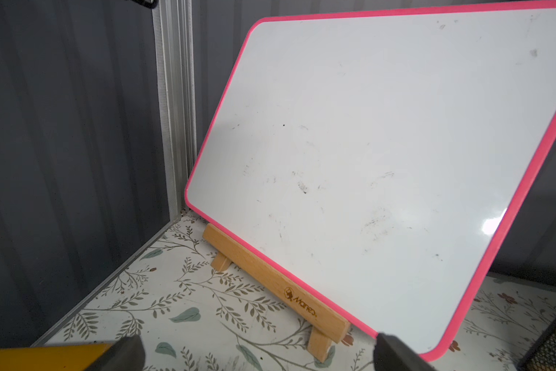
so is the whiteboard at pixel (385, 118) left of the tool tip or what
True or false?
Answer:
false
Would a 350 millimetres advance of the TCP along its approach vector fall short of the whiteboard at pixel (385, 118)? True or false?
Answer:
false
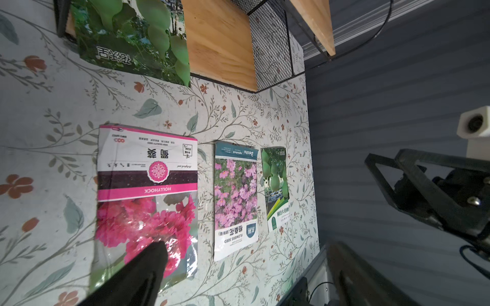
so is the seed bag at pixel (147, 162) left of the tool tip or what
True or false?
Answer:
true
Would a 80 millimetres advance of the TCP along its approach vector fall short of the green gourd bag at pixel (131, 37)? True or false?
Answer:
true
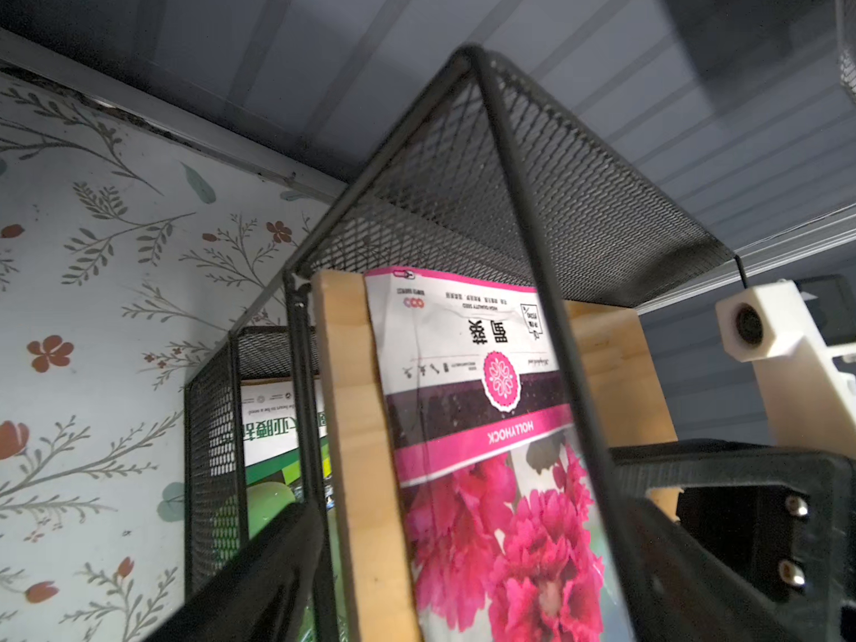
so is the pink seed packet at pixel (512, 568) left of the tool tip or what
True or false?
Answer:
false
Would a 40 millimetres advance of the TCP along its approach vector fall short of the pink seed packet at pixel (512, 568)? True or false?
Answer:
false
